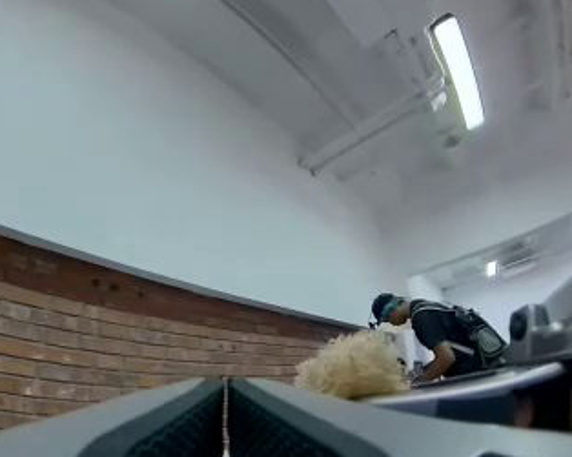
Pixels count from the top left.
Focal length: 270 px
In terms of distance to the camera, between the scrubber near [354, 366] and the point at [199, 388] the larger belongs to the scrubber near [354, 366].
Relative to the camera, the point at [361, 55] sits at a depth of 232 cm.
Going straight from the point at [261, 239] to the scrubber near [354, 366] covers 158 cm.
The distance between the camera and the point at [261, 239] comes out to 170 cm.
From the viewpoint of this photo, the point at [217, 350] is 128 cm away.
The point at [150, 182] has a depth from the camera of 116 cm.
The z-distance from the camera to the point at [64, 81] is 94 cm.
